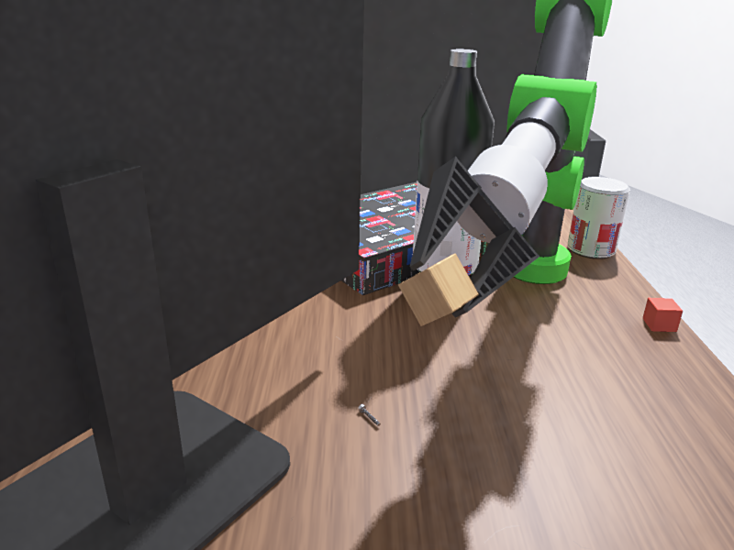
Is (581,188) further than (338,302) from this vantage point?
Yes

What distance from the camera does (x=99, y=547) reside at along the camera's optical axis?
17.95 inches

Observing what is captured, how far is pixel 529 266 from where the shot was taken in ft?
2.83

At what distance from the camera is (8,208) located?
0.36m

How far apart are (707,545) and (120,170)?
0.51 meters

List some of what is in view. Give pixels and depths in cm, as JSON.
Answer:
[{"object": "block", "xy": [439, 290], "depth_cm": 42.8}, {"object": "can", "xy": [598, 217], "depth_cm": 92.0}, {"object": "cube", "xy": [662, 314], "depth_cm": 75.5}]

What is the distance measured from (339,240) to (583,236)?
1.530 ft

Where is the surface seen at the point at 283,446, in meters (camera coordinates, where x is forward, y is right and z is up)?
(0.555, -0.074, -0.154)

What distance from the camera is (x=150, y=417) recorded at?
18.12 inches

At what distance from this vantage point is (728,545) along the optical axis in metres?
0.48

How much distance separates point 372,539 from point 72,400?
0.24 metres

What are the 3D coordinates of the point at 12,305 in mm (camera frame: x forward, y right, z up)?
(377, -216, -19)

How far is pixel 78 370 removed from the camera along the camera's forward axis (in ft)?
1.41

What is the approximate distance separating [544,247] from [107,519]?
63.2 centimetres

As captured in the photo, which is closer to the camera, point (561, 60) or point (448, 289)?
point (448, 289)

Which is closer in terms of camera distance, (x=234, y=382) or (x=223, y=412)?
(x=223, y=412)

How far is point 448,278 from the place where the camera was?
43.6cm

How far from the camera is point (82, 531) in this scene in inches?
18.45
